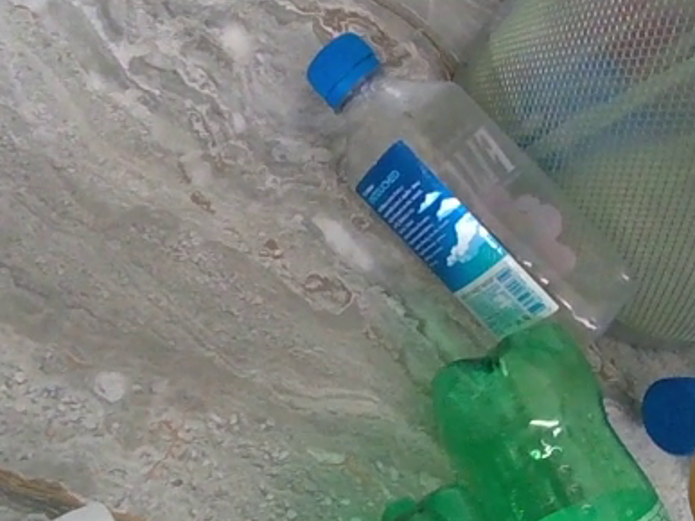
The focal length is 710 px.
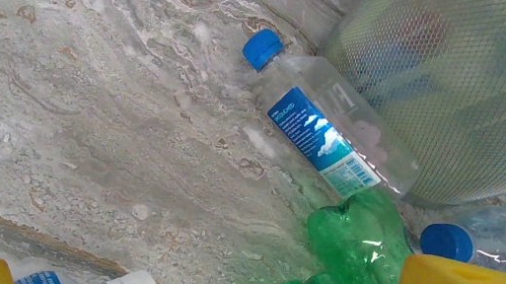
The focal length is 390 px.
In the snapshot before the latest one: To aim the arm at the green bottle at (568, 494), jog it 7.8 cm to the right and 11.3 cm down.
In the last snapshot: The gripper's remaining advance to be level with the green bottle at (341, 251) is 12.4 cm.
